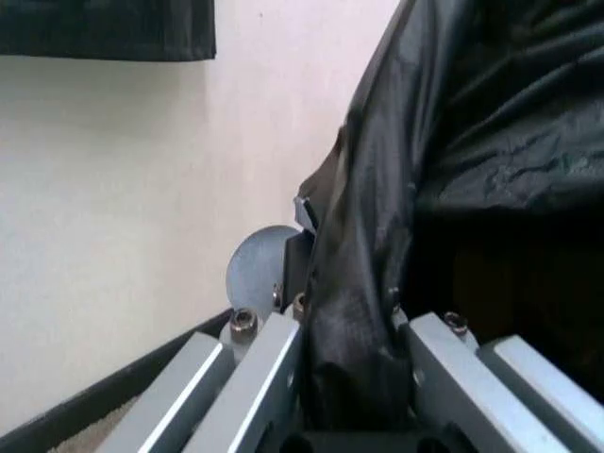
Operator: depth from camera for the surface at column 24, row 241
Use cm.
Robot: 31.9 cm
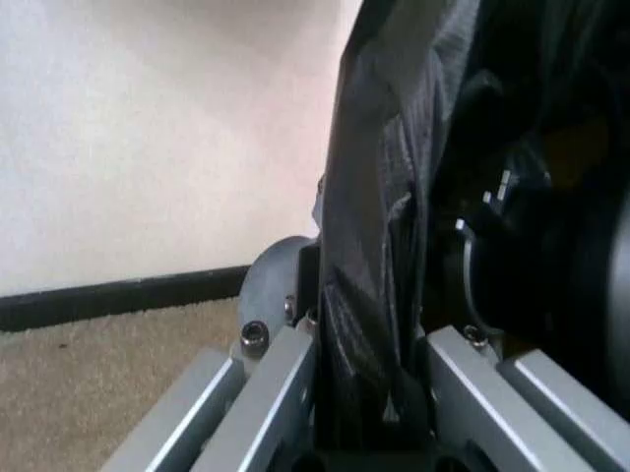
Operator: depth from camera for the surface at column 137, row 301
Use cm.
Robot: 49.1 cm
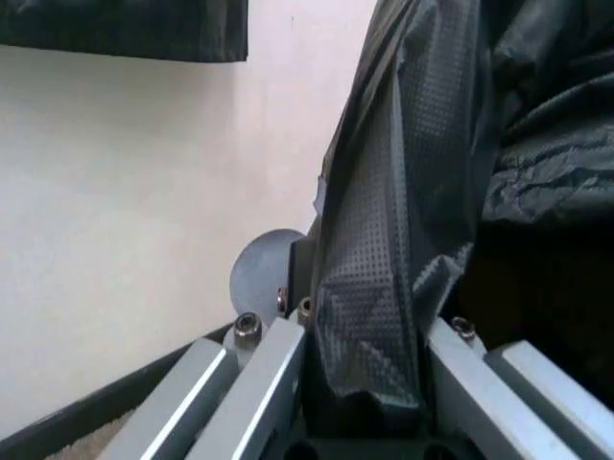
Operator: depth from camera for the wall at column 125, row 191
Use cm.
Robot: 37.1 cm
